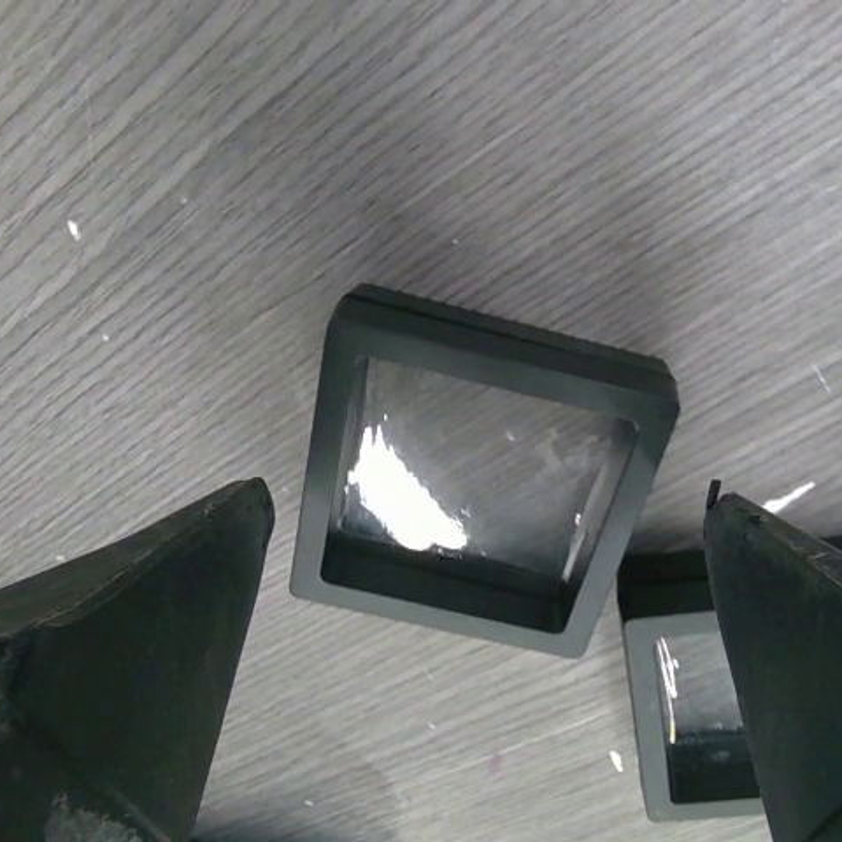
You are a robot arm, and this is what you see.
<question>Robot, how far forward along the approach axis is the black tray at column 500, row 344 from your fingertips? Use inches. Digits only.</question>
<answer>0.9</answer>
